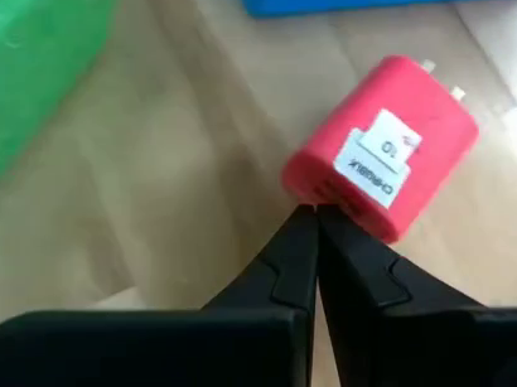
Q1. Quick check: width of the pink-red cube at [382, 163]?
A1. roughly 4.2 cm

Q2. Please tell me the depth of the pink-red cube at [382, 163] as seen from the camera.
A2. roughly 9.8 cm

